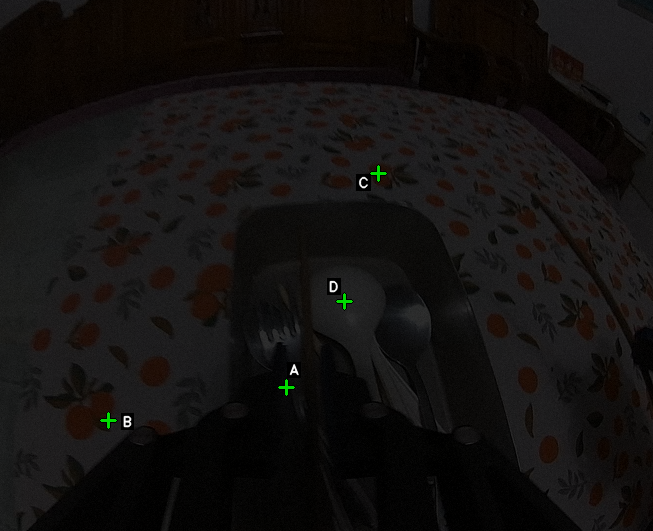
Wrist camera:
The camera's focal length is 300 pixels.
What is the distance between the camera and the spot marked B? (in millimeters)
133 mm
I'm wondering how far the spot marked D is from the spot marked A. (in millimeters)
87 mm
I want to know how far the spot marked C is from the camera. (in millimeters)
310 mm
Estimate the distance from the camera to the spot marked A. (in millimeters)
92 mm
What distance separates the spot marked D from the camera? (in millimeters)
174 mm
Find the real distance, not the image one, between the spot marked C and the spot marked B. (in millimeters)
323 mm
